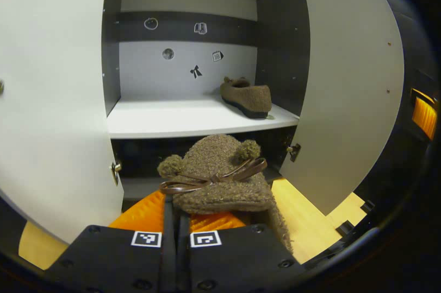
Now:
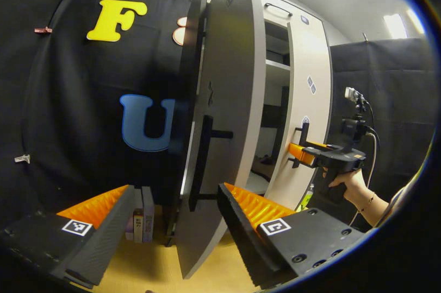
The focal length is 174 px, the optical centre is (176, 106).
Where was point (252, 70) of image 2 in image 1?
moved
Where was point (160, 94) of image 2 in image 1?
hidden
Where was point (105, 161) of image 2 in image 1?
hidden
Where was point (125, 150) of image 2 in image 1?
hidden
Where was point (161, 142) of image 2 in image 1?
hidden
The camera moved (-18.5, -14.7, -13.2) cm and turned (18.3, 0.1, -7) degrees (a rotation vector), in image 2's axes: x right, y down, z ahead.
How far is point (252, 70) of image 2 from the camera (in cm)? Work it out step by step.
Match in image 1: it moved, so can't triangulate
Estimated depth ≈ 17.4 cm
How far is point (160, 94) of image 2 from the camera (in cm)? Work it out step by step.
Match in image 1: hidden, so can't triangulate
Estimated depth ≈ 90.9 cm
